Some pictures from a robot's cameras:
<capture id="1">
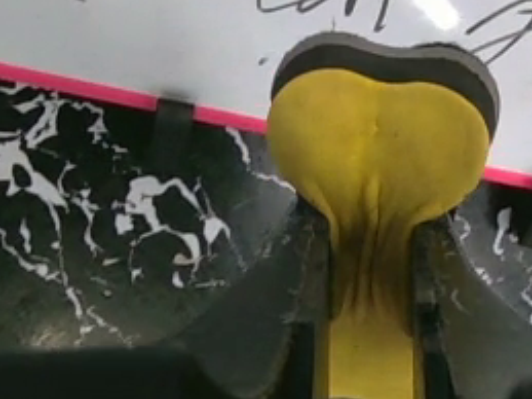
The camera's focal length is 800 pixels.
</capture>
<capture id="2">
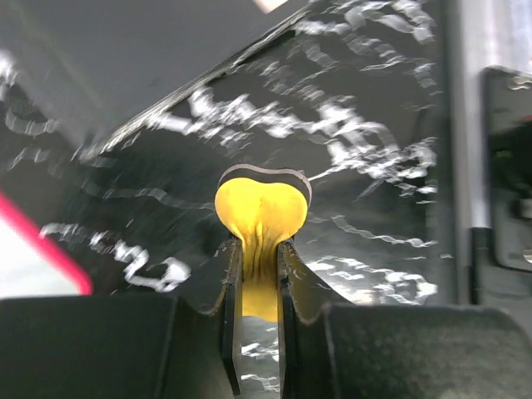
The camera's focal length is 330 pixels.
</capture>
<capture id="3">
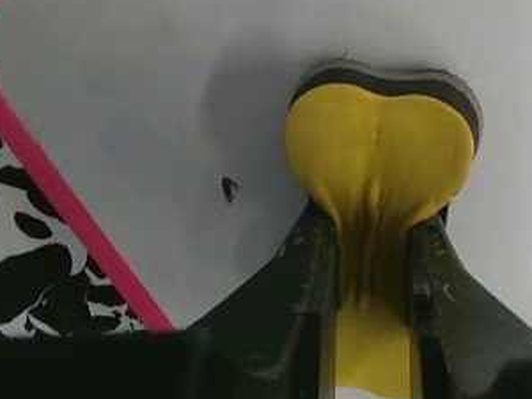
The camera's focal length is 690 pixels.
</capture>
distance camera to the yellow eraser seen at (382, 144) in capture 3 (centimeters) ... 12
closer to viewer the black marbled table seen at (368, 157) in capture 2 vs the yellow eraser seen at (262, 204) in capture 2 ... yellow eraser
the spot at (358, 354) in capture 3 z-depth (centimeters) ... 13
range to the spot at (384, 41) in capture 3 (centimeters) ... 13
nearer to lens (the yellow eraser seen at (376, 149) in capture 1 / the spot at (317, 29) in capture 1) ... yellow eraser seen at (376, 149) in capture 1
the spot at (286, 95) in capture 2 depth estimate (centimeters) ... 29
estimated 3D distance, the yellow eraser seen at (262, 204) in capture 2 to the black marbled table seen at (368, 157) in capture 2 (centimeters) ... 19
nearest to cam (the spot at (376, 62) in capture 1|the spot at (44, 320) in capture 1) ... spot at (376, 62) in capture 1
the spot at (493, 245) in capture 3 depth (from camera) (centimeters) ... 15
